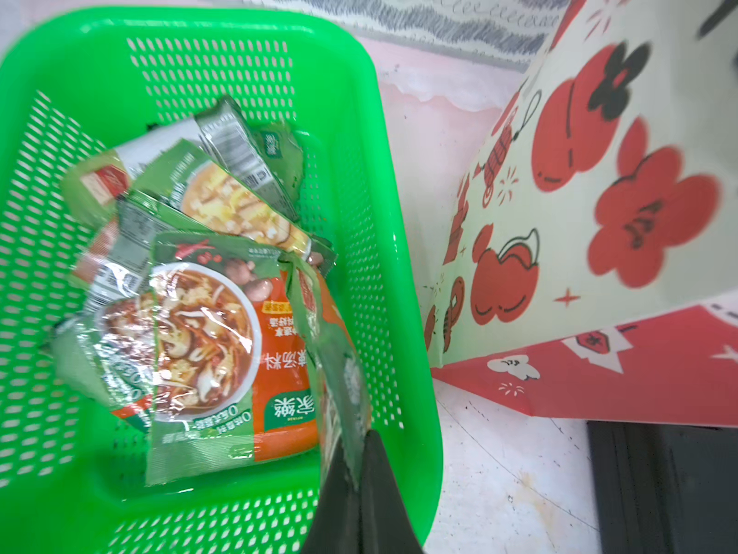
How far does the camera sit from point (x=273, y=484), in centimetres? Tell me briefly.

Measured from the camera, point (x=273, y=484) is 22.3 centimetres away.

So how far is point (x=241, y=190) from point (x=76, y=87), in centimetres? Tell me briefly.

The distance separating point (x=241, y=190) and point (x=76, y=87) is roughly 15.7 centimetres.

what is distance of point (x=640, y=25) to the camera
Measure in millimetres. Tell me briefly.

Relative to the camera, point (x=640, y=25) sits at a depth of 112 millimetres.

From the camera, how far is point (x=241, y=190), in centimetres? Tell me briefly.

From where the picture was taken, point (x=241, y=190) is about 23.0 centimetres away.

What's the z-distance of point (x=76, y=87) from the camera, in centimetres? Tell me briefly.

From where the picture was taken, point (x=76, y=87) is about 23.3 centimetres away.

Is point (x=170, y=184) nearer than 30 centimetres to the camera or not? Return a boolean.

true

